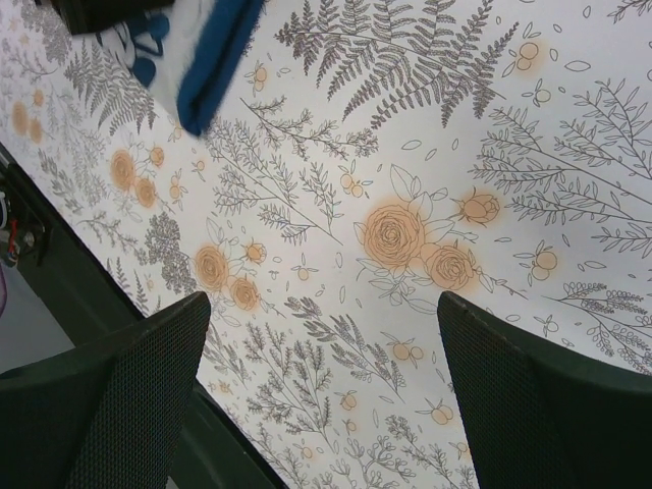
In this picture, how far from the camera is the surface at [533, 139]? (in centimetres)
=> Approx. 20.9 cm
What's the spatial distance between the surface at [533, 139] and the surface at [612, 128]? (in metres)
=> Approx. 0.034 m
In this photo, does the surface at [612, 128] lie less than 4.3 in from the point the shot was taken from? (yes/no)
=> No
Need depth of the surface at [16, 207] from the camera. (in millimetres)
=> Approx. 514 mm
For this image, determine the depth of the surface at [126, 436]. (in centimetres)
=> Approx. 8.8 cm
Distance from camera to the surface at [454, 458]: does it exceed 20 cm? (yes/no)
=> Yes
